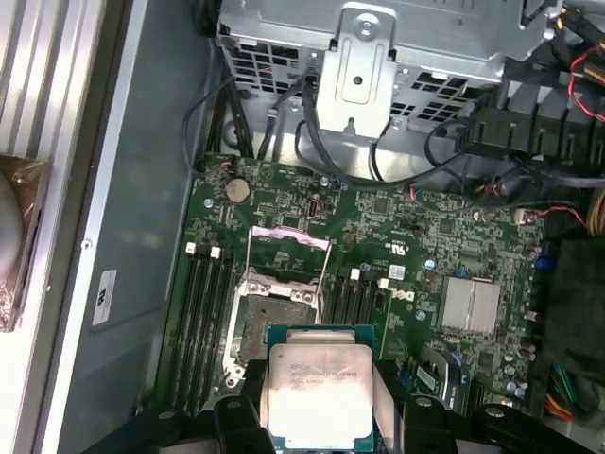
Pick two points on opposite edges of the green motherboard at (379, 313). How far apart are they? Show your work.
Physical size ≈ 30.2 cm
Endpoints: (174, 277), (523, 339)
Apparent size = √((523 − 174)² + (339 − 277)²) = 354 px
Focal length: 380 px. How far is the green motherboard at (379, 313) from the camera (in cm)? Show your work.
Depth = focal length × physical size ÷ apparent size = 380 × 30.2 ÷ 354 = 32.4 cm
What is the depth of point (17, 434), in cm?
16.7
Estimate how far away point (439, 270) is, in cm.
32.0
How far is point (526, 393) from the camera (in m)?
0.311
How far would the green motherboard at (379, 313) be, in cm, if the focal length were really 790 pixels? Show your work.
Depth = focal length × physical size ÷ apparent size = 790 × 30.2 ÷ 354 = 67.4 cm
